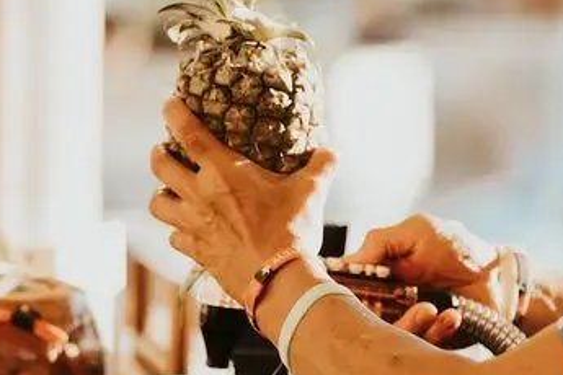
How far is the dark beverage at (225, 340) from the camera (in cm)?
194.5
